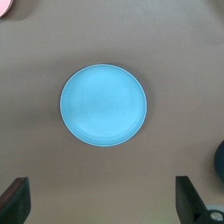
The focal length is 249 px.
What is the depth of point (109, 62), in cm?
57.0
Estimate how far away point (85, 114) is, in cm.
59.8
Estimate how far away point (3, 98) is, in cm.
59.4
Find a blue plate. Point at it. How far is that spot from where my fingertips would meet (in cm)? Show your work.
Where the fingertips would meet: at (103, 180), depth ≈ 16.4 cm
Blue plate: at (103, 105), depth ≈ 59.3 cm
Ahead = object depth − fingertip depth = 59.3 − 16.4 = 42.9 cm
Right of the fingertips ≈ -2.9 cm
Down from the fingertips ≈ -2.3 cm
Distance = √(ahead² + right² + down²) = √(42.9² + (-2.9)² + (-2.3)²) = 43.1 cm
